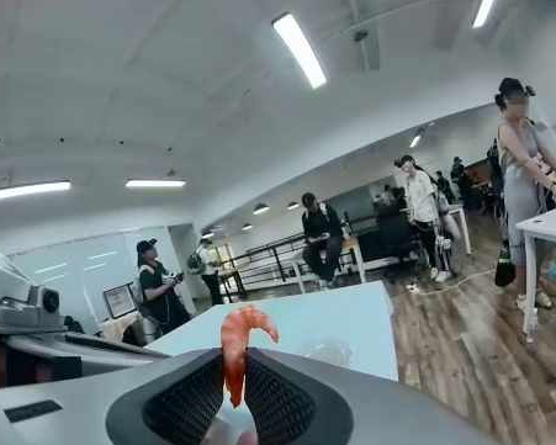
Q1. Find the distance between the surface at <306, 353> and the camera.
A) 27 centimetres B) 46 centimetres C) 16 centimetres D) 10 centimetres
A1. B

Q2. how far behind the surface at <218, 125>, depth-wise, is the surface at <250, 291>?
A) 49 centimetres B) 140 centimetres C) 83 centimetres
A2. C

Q3. If you measured from the camera, would the surface at <289, 217> or the surface at <268, 308> be closer?
A) the surface at <268, 308> B) the surface at <289, 217>
A3. A

Q4. Quick check: how far is the surface at <289, 217> from the surface at <306, 353>?
A) 334 centimetres B) 540 centimetres
A4. B

Q5. Say whether the surface at <132, 173> is located less than 570 centimetres from the camera that shot this.
A) No B) Yes
A5. B

Q6. The surface at <132, 173> from the surface at <218, 125>, distance?
A) 188 centimetres B) 107 centimetres
A6. A

